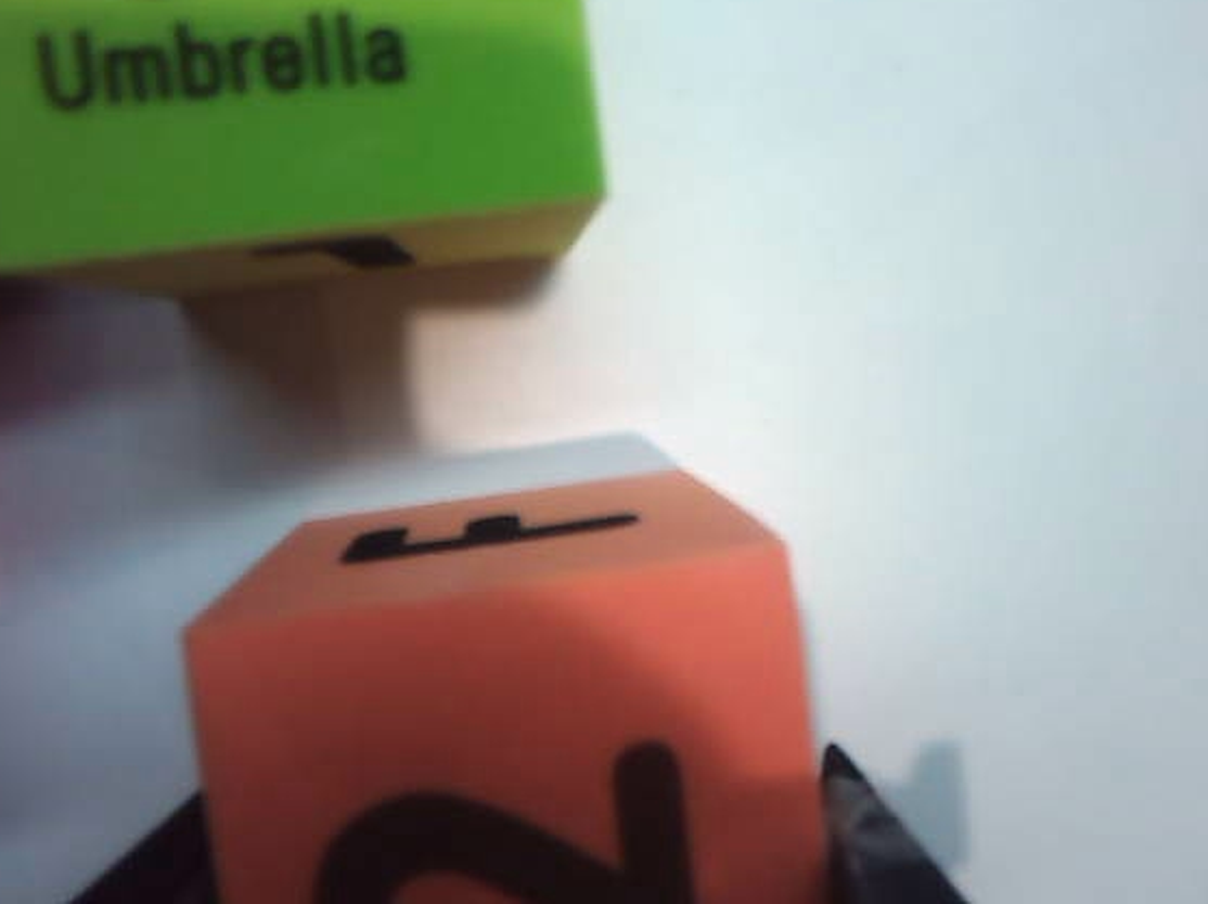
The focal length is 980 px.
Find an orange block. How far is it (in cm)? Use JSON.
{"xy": [530, 696], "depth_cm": 8.2}
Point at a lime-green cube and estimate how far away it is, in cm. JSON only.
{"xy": [230, 74], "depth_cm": 7.9}
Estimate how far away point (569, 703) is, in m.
0.08
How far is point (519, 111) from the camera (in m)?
0.08
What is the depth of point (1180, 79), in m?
0.14
